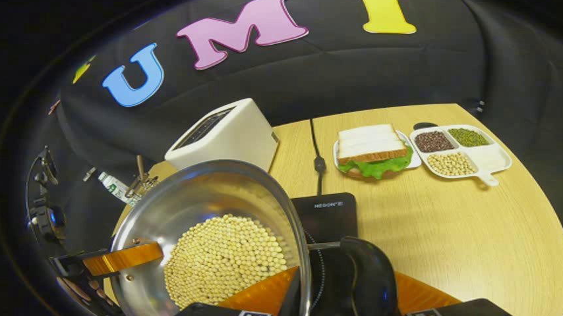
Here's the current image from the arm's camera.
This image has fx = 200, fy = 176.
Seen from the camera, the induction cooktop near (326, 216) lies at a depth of 19.8cm.
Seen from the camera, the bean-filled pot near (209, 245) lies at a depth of 20.5cm.
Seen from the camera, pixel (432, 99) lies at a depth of 51.3cm.
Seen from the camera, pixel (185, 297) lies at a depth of 15.3cm.
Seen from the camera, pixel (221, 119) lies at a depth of 31.1cm.
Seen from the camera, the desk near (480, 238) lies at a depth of 11.4cm.
